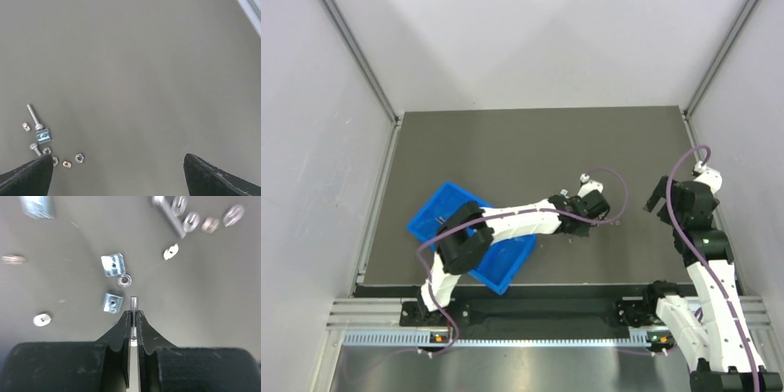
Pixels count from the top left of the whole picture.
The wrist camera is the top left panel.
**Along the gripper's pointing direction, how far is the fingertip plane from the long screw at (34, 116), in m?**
Approximately 0.161 m.

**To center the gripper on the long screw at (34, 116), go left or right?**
Left.

